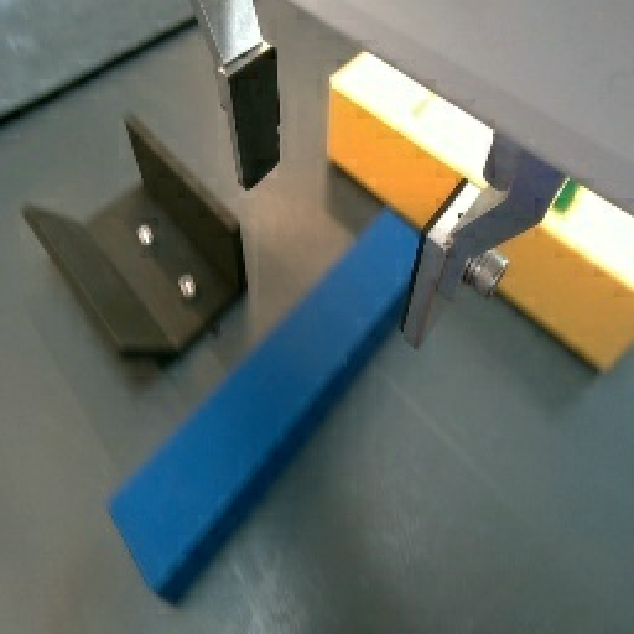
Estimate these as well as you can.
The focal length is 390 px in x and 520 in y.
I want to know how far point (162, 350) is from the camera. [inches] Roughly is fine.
9 in.
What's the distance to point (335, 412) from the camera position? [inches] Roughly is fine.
About 9 in from the camera.
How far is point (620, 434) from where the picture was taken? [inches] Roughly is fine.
Depth: 9 in.
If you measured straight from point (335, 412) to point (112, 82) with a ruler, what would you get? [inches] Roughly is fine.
Around 13 in, point to point.
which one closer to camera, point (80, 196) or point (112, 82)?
Point (80, 196) is closer.
